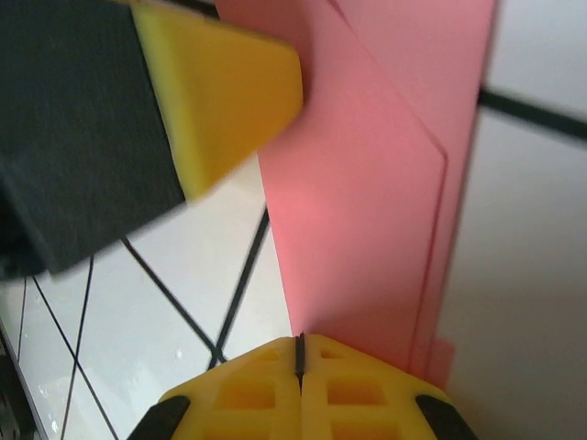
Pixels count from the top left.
Q1. How far is it from the surface at (150, 180) over to the surface at (106, 283), in centimeters? Roughly is fine. Tell me briefly.
A1. About 13 cm, straight-line.

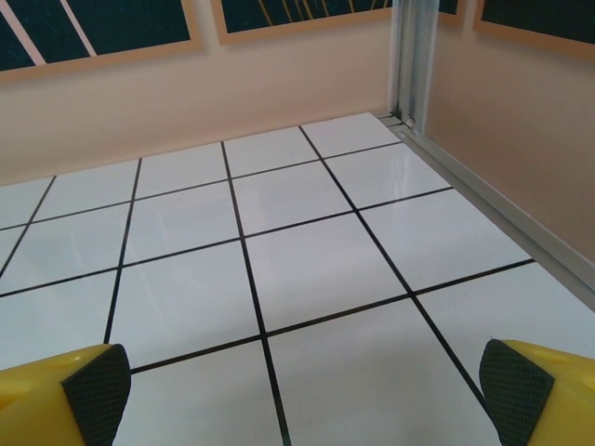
Q2. How far is it from the surface at (121, 247) over to the surface at (37, 145), in centimeters? Roughly is fine. Tell me briefly.
A2. About 23 cm, straight-line.

